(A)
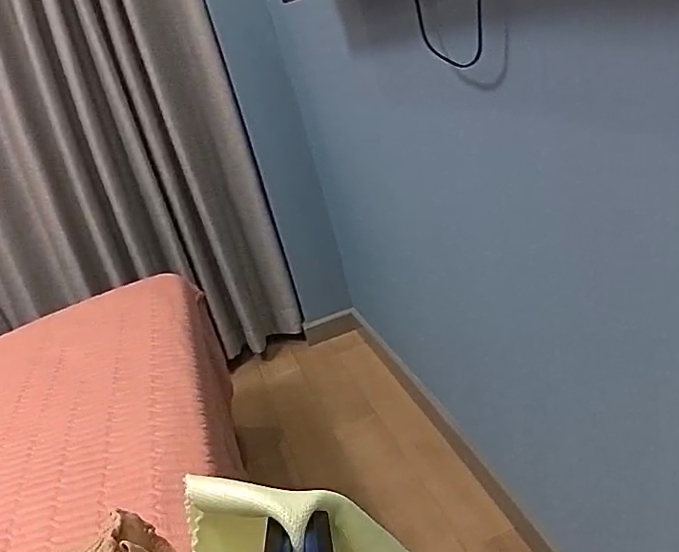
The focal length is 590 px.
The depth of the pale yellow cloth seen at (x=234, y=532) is 4.7 in.
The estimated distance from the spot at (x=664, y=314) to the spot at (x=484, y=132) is 13.3 in.
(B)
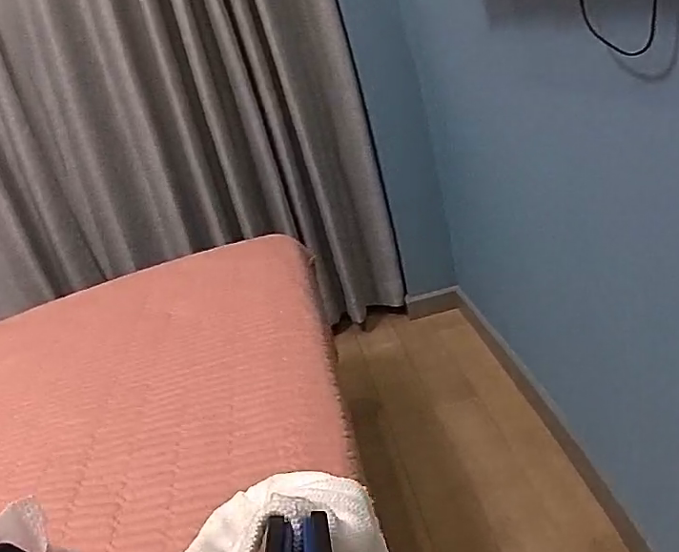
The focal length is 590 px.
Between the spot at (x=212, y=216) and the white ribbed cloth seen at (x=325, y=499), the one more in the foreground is the white ribbed cloth seen at (x=325, y=499).
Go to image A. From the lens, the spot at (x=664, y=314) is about 20.0 in away.
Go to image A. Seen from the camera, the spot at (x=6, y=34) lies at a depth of 54.2 in.
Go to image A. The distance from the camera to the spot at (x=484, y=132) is 29.1 in.
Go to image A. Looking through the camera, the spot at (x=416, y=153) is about 38.9 in away.
